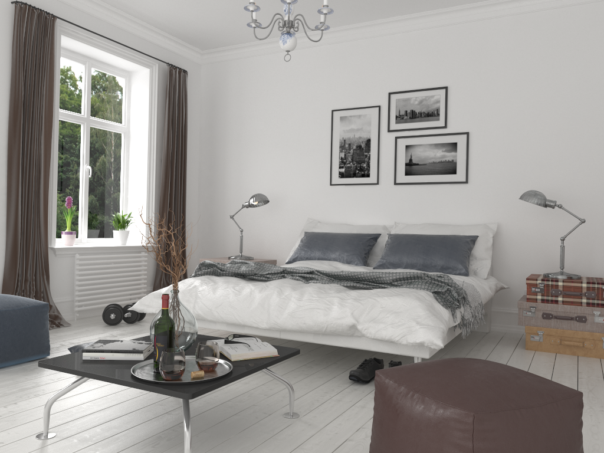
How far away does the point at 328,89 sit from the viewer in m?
5.64

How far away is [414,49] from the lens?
521 centimetres

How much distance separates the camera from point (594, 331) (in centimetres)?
382

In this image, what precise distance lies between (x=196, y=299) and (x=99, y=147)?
2.84 metres

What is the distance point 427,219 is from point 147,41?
11.6 ft

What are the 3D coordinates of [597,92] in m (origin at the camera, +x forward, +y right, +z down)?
(4.45, 2.52, -1.14)

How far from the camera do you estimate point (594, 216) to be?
4.45m

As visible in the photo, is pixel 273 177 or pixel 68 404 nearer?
pixel 68 404

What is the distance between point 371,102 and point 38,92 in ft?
10.2

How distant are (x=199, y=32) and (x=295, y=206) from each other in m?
2.19

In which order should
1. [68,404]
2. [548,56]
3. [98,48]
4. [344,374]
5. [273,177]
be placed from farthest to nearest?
[273,177]
[98,48]
[548,56]
[344,374]
[68,404]

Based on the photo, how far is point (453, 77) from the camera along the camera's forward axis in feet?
16.5

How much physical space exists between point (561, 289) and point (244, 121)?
3.84m

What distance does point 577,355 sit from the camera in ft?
12.7

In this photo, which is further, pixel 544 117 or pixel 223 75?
pixel 223 75

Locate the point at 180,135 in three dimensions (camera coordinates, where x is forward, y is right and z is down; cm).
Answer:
(597, -138, -103)

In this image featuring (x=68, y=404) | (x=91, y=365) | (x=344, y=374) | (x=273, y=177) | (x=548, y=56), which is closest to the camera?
(x=91, y=365)

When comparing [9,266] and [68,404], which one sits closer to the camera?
[68,404]

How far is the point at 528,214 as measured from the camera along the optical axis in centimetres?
469

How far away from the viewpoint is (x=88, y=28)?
498 cm

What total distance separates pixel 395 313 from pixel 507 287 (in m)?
2.12

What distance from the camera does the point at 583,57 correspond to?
4511 mm

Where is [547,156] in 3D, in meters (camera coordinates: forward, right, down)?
(4.63, 2.17, -0.62)
